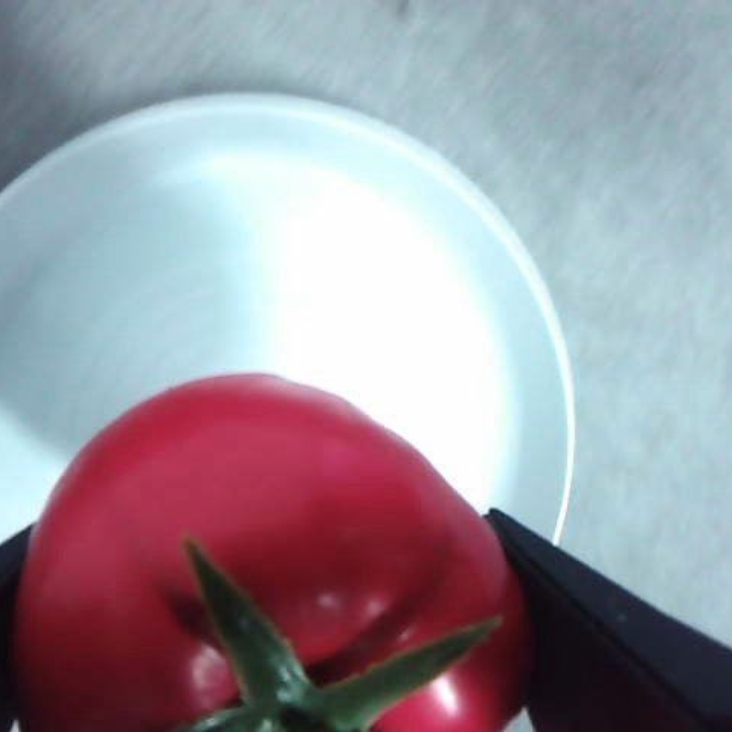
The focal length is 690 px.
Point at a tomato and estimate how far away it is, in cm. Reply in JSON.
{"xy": [321, 511], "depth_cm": 8.0}
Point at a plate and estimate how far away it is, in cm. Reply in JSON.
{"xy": [240, 232], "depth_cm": 20.1}
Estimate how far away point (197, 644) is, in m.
0.074
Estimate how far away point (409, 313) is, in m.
0.213
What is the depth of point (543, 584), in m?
0.095
